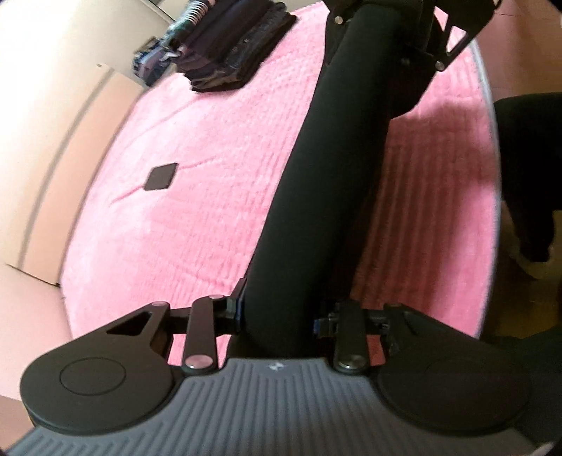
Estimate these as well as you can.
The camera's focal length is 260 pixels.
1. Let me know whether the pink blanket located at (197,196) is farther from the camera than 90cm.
No
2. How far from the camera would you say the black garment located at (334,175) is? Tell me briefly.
About 11.1cm from the camera.
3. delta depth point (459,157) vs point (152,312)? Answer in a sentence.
Depth difference is 16.7cm.
